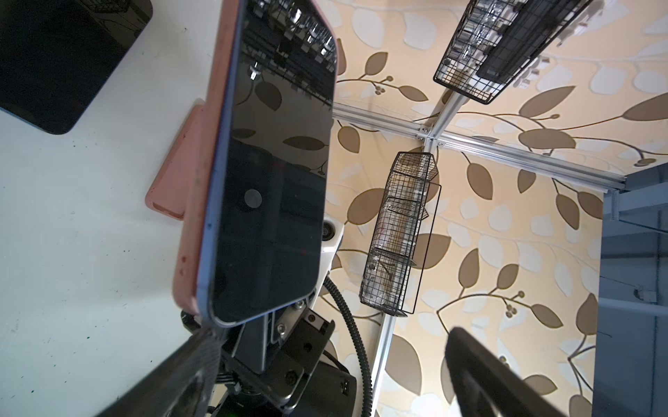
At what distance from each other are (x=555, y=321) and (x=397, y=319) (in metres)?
0.418

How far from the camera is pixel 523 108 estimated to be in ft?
1.826

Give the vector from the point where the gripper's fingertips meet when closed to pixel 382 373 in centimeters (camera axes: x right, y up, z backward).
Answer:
(12.7, -34.7, -50.4)

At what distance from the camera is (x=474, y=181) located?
0.709 m

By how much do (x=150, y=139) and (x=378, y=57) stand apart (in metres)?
0.499

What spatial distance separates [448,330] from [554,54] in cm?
61.7

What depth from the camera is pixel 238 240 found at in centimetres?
9.5

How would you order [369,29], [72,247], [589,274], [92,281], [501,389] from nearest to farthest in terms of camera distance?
[501,389] → [72,247] → [92,281] → [369,29] → [589,274]

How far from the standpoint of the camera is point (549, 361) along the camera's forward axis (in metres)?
0.601

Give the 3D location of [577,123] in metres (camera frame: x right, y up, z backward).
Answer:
(0.577, 0.189, -0.548)

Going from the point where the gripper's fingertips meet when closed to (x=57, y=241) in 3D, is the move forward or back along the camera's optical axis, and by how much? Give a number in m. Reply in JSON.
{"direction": "forward", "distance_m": 0.118}

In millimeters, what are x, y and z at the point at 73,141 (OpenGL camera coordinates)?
(-229, 55, -204)

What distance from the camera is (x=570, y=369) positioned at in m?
0.595

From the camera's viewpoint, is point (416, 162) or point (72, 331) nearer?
point (72, 331)

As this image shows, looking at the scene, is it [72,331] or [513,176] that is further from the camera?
[513,176]

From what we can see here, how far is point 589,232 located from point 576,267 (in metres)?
0.107

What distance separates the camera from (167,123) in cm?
28.8

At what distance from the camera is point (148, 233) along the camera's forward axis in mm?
304

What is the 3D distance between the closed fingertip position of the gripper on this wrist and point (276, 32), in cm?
13.1

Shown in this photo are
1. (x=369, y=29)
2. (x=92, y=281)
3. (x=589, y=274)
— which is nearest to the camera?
(x=92, y=281)

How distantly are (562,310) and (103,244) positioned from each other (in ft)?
3.187

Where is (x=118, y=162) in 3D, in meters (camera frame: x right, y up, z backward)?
(-0.227, 0.045, -0.245)

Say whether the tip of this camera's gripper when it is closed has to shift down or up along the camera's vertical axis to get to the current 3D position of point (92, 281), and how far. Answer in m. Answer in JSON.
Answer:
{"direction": "down", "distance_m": 0.023}

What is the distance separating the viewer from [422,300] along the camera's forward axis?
2.119 ft

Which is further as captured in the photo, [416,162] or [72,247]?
[416,162]

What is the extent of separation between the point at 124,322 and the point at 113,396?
0.340 ft

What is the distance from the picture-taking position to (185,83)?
29.7 cm
